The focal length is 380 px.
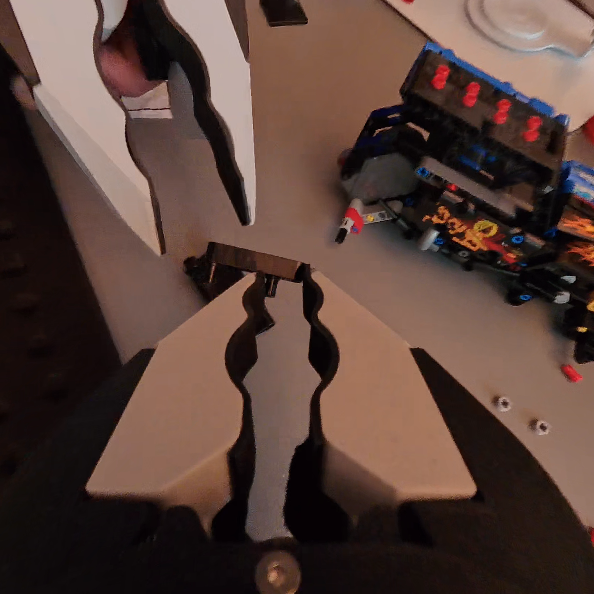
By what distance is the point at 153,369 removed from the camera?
85mm

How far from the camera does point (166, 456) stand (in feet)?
0.218

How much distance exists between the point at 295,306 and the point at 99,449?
158 millimetres

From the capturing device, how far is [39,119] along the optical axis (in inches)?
9.48

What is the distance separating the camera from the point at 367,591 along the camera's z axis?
4.7 centimetres

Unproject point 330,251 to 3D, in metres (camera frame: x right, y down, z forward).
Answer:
(0.019, -0.027, 0.239)

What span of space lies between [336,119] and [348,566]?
289mm

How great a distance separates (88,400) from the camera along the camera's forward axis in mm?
77

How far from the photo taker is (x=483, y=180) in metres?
0.200

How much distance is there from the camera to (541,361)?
9.16 inches

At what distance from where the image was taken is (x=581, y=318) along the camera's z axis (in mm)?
228

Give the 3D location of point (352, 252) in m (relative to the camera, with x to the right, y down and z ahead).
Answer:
(0.033, -0.026, 0.241)

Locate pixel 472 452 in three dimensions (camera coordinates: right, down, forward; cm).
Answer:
(3.2, 2.9, 7.0)

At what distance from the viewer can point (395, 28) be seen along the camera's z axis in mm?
341
